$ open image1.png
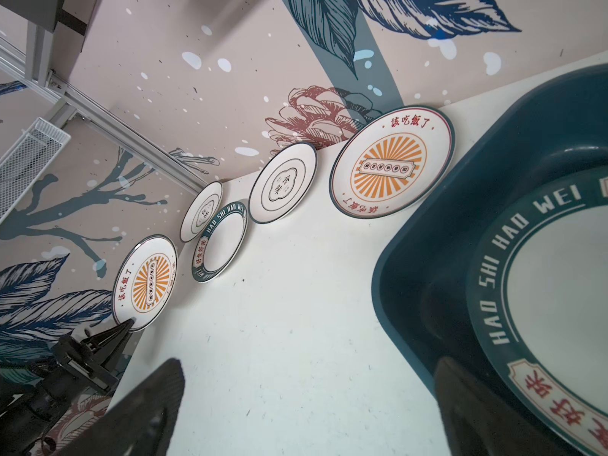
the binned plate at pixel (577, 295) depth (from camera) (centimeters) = 17
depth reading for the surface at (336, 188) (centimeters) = 40
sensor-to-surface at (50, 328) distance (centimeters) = 57
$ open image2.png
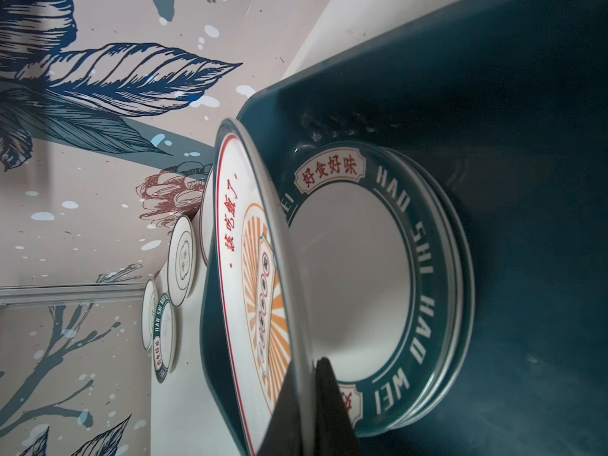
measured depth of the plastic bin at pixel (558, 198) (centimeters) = 12
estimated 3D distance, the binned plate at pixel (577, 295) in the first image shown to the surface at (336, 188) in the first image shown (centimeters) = 28
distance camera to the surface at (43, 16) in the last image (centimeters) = 25
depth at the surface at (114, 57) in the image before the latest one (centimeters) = 49
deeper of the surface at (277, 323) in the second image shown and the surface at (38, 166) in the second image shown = surface at (38, 166) in the second image shown
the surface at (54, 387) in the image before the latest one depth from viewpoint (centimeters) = 40
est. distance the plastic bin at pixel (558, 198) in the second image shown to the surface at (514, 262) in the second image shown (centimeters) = 3
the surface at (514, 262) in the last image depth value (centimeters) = 13
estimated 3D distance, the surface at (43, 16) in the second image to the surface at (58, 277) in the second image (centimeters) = 66
